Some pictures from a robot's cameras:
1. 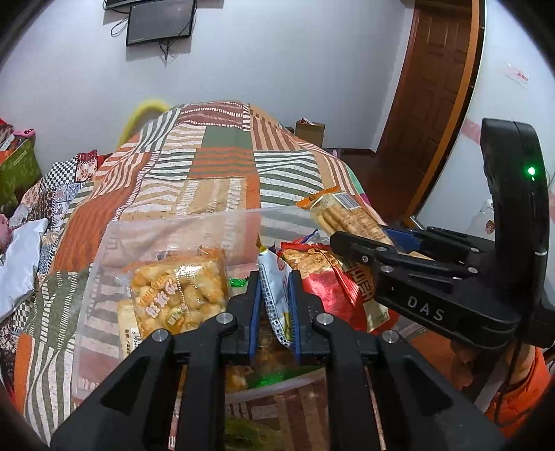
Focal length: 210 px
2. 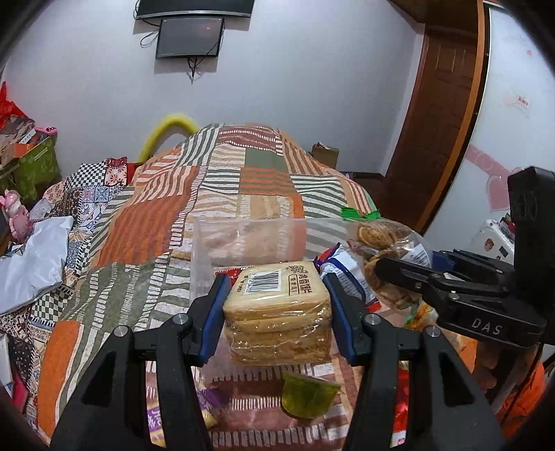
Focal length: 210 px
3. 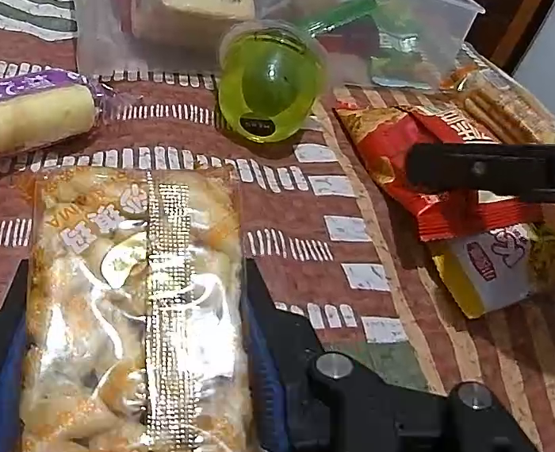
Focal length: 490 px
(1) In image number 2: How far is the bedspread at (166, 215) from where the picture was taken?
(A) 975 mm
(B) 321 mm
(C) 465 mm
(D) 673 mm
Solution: B
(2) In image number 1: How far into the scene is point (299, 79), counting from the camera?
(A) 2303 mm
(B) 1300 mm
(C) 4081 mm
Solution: B
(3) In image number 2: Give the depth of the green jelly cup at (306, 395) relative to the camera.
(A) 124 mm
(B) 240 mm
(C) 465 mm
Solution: A
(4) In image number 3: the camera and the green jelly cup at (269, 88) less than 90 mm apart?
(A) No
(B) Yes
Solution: A
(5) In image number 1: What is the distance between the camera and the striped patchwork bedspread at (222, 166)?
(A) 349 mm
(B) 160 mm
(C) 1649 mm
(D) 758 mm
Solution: A
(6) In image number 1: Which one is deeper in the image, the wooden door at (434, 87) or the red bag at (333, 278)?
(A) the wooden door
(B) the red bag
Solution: A
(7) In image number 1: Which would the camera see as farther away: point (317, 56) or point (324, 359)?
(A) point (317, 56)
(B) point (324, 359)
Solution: A
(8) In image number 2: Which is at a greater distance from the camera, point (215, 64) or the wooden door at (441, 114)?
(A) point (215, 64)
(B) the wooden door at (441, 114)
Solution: B
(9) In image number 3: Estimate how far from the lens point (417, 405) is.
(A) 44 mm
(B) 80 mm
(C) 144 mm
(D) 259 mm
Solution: B
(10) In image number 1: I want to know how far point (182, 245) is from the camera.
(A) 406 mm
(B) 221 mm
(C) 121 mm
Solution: B
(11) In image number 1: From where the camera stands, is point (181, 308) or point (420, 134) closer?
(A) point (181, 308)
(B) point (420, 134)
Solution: A
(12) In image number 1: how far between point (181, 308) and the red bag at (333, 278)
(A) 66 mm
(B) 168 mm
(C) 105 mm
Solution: C
